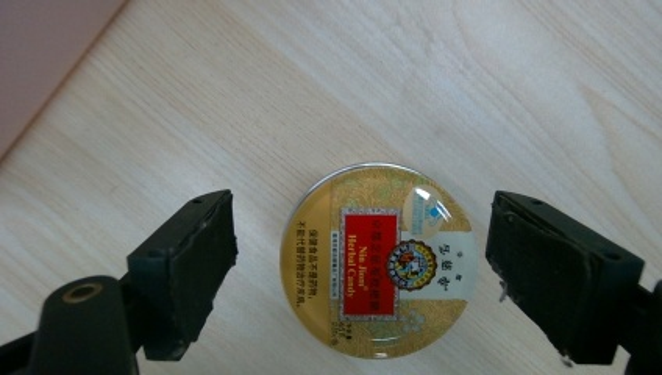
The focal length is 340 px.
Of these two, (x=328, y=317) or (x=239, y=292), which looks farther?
(x=239, y=292)

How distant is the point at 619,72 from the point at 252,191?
0.16 metres

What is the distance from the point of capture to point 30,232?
0.14 meters

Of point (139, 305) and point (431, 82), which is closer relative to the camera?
point (139, 305)

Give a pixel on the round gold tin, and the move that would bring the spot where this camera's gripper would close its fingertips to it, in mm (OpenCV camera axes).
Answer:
(378, 261), offset (8, 20, 6)

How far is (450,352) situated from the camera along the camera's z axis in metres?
0.15

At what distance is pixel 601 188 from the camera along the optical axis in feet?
0.47

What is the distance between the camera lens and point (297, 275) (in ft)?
0.39

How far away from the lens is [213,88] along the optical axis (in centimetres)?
13.6

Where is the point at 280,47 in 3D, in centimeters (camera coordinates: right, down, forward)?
(-2.0, -5.6, 13.6)

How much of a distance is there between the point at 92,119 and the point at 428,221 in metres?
0.14

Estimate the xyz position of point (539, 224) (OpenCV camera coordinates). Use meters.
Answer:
(0.048, 0.008, 0.077)

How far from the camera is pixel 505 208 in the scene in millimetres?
89

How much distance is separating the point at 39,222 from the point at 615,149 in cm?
24.2

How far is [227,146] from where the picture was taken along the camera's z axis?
13.8 cm

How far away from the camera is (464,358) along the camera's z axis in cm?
14.7

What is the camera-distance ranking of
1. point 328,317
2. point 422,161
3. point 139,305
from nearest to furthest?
1. point 139,305
2. point 328,317
3. point 422,161

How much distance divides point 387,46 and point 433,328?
10.9cm
